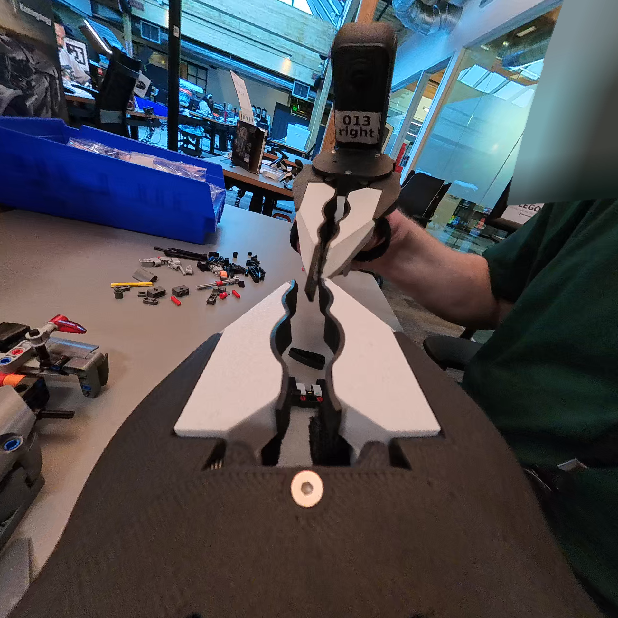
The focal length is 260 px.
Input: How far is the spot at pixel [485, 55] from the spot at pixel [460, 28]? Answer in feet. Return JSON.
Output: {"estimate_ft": 1.5}
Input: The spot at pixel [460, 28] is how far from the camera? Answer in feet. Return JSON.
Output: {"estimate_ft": 10.6}
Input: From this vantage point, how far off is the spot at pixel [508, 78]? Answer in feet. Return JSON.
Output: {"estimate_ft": 10.9}
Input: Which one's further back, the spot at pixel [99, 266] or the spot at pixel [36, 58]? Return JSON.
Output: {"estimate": "spot at pixel [36, 58]"}
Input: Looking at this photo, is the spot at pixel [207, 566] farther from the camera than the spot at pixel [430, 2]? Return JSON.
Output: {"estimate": false}
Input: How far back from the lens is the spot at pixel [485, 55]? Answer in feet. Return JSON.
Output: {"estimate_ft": 10.9}
